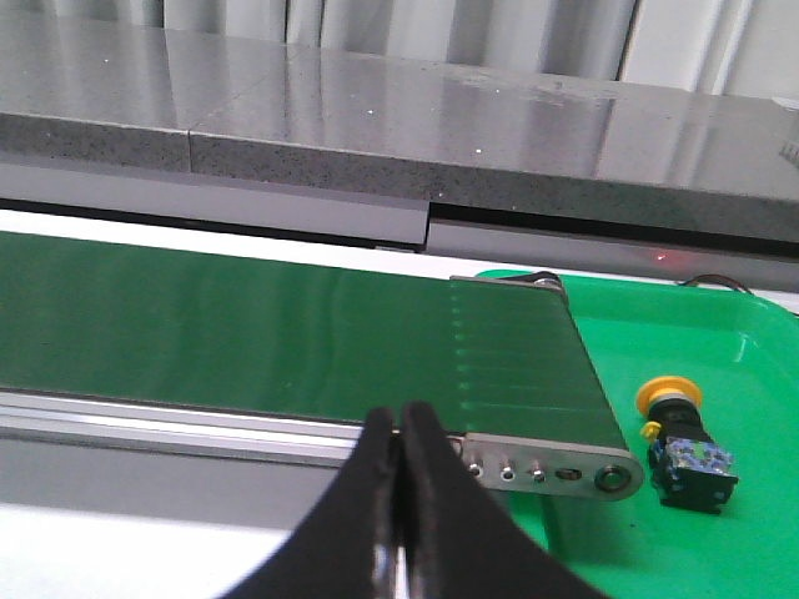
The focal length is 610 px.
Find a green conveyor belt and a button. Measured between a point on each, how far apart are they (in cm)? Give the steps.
Green conveyor belt: at (287, 331), depth ≈ 33.3 cm
Button: at (679, 431), depth ≈ 35.3 cm
Difference across the image ≈ 22.8 cm
Depth difference = 35.3 - 33.3 = 2.0 cm
Straight-line distance = √(difference across the image² + depth difference²) = √(22.8² + 2.0²) = 22.9 cm
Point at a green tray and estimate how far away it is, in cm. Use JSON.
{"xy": [735, 374], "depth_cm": 46.3}
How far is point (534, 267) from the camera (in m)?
0.60
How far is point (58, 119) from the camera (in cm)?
53.8
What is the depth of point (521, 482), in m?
0.28
